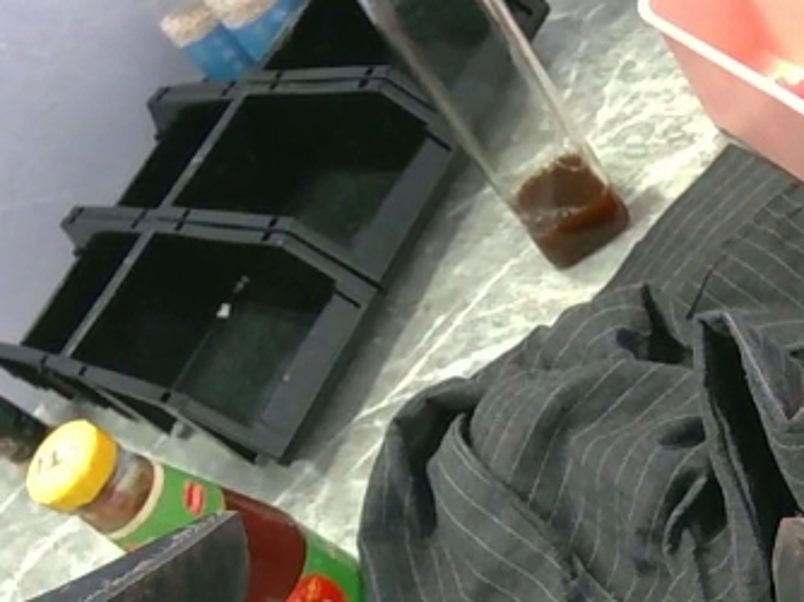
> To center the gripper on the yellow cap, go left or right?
left
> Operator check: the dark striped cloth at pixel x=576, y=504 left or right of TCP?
right
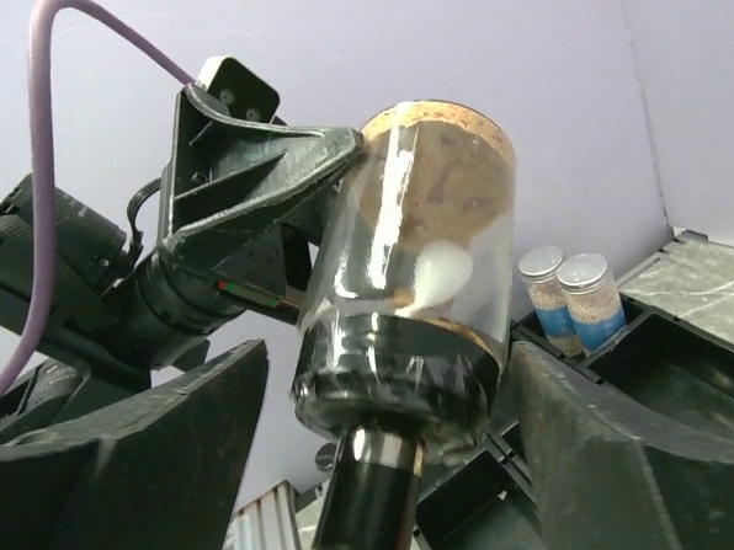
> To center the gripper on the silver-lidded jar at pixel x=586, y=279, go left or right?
right
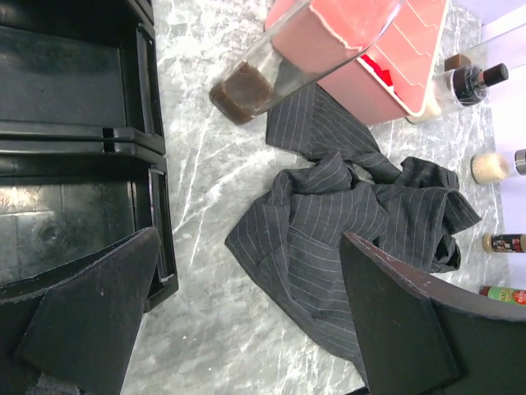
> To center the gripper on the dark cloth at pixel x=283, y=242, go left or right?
right
